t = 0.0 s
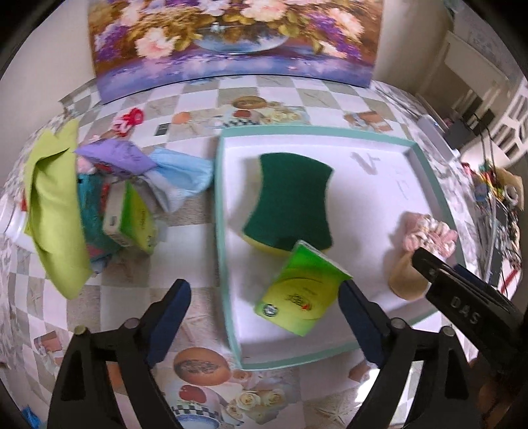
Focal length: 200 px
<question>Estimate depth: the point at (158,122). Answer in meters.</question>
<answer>0.245 m</answer>
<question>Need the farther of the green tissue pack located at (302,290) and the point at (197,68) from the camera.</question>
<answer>The point at (197,68)</answer>
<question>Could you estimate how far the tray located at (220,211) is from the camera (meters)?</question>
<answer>0.169 m</answer>
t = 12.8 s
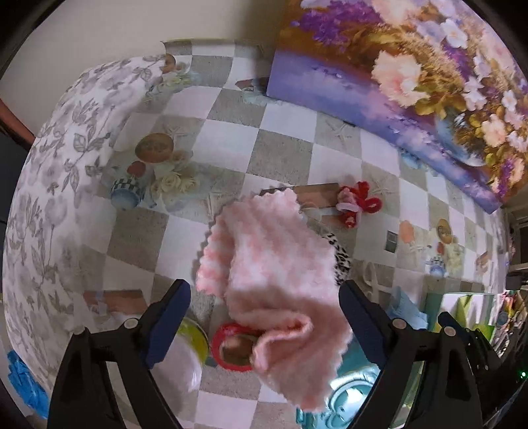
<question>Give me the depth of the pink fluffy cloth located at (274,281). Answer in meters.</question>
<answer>0.154 m</answer>
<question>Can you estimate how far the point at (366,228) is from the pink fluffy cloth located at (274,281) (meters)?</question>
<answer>0.130 m</answer>
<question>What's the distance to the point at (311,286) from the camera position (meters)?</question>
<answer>0.148 m</answer>
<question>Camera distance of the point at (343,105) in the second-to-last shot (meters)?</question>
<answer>0.280 m</answer>
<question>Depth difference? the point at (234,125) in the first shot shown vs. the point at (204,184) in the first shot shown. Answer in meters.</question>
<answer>0.066 m</answer>
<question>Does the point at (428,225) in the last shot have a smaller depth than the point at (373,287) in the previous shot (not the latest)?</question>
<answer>No</answer>
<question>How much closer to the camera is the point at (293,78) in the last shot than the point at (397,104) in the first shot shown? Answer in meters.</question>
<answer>0.129 m</answer>
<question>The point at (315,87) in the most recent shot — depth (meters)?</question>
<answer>0.199 m</answer>
